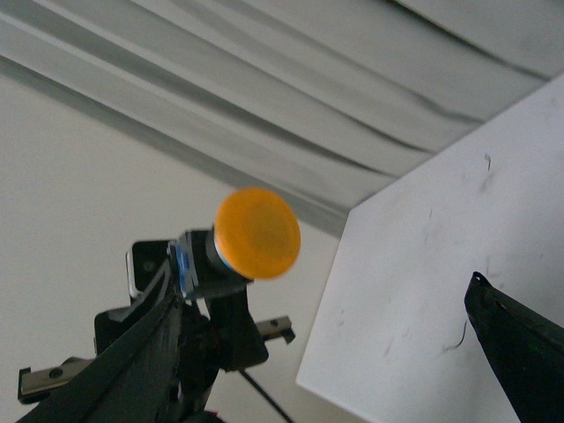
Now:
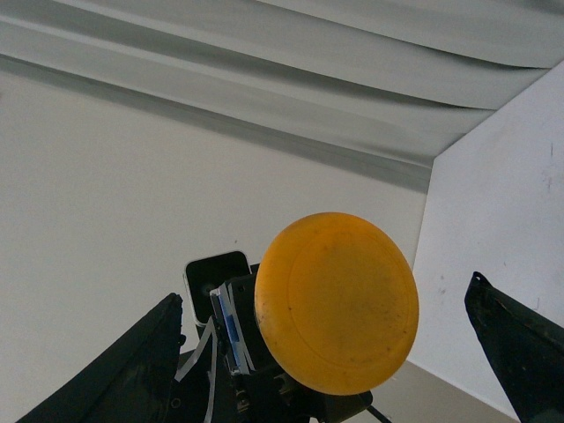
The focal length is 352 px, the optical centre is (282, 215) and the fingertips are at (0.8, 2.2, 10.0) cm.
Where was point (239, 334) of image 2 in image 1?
[190, 264]
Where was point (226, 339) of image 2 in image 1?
[176, 274]
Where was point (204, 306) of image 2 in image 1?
[143, 278]
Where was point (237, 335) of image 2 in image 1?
[188, 265]
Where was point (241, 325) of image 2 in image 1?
[194, 257]
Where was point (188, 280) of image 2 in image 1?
[132, 257]
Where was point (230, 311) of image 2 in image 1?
[186, 251]
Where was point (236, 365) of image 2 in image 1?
[180, 290]
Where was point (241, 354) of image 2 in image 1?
[188, 279]
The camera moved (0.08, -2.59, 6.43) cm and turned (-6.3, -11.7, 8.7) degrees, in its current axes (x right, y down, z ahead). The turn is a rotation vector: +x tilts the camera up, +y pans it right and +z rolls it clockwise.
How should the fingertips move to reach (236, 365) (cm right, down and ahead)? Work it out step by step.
Same point in image 1: (180, 290)
Lens distortion: small
Corrected for the turn = (180, 290) rotated by (6.3, 11.7, -8.7) degrees = (264, 257)
Shift in y = 257 − 365 = -108 px
Pixels from centre = 257 − 215 = 42 px
Depth = (focal length × move down − pixels from centre × move ahead) / shift = (352 × (-2.59) − 42 × 6.43) / (-108) = (-911.68 − 270.06) / (-108) = -1181.74 / (-108) = 10.9 cm
Right of the camera = (x − centre x) × depth / focal length = (236 − 282) × 10.9 / 352 = -1.4 cm
Down from the camera = (y − centre y) × depth / focal length = (365 − 215) × 10.9 / 352 = 4.6 cm
From the fingertips = (right, down, depth) − fingertips = (-1.4, 4.6, 10.9) − (0.8, 2.2, 10.0) = (-2.2, 2.4, 0.9) cm
Between the fingers? no
